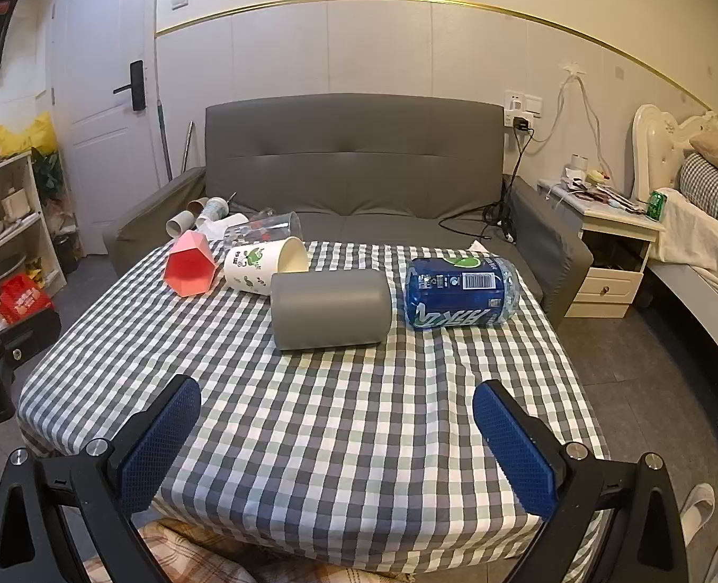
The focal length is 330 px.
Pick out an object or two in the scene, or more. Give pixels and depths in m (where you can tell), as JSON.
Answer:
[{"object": "bedside cabinet", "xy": [609, 257], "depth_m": 1.079}, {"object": "blue-labelled water bottle", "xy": [461, 294]}, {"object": "grey cup", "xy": [331, 309], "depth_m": 0.271}, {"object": "clear glass cup", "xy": [262, 232]}, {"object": "pink faceted cup", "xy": [192, 266], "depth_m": 0.360}]

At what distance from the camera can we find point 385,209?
1.17 metres

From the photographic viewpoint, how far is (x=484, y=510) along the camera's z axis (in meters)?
0.17

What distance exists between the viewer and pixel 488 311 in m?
0.30

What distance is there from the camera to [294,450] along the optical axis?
212 millimetres

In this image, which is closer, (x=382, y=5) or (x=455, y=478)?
(x=455, y=478)

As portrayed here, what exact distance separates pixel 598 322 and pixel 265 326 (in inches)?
55.09

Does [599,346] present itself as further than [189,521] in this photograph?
Yes

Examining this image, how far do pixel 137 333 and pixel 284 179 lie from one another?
972 mm

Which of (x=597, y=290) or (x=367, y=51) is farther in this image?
(x=597, y=290)

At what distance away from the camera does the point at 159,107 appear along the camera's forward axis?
983mm

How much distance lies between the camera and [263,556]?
0.29 metres

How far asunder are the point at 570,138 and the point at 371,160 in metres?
0.88

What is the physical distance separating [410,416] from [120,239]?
956mm

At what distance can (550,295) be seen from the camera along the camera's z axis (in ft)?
2.57

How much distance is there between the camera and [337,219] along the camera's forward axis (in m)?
1.14

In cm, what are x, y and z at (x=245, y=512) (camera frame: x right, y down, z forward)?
(-7.1, 14.4, 16.7)

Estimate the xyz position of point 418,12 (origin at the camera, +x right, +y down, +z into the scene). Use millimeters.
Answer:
(243, -1044, 880)
